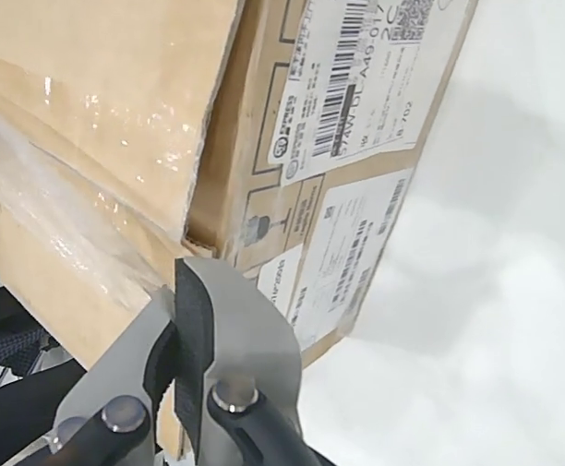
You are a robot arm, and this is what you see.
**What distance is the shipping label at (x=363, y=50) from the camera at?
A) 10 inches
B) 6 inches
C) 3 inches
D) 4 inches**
B

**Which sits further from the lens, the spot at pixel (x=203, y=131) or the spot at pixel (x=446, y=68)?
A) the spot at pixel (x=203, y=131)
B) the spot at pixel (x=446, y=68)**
B

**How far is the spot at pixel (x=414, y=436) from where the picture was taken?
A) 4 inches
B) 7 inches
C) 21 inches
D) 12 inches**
D

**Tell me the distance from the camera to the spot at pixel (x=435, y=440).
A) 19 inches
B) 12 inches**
B

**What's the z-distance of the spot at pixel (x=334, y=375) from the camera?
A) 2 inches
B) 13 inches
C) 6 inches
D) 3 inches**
B

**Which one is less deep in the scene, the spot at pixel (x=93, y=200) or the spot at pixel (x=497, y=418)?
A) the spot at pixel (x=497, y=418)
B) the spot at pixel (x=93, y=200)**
B

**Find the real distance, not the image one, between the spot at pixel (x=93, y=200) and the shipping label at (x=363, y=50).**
5 inches.

